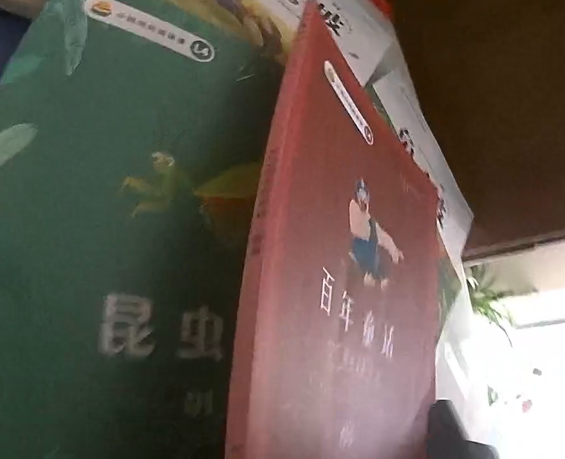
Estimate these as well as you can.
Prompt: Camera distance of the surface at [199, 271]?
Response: Depth: 12.5 cm.

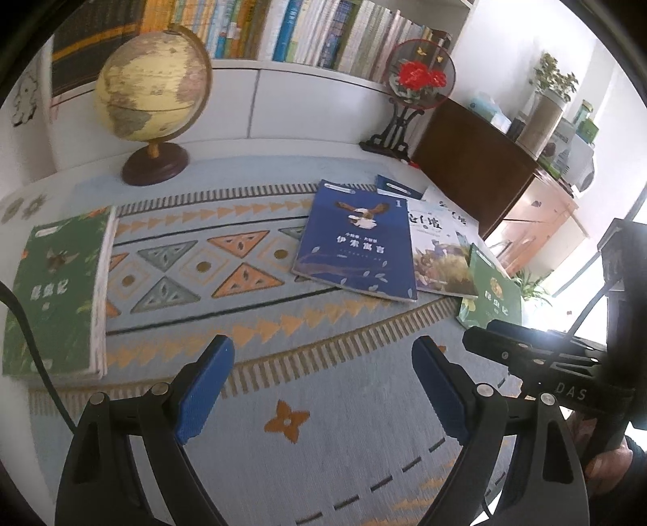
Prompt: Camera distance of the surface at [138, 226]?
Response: Depth: 27.7 cm.

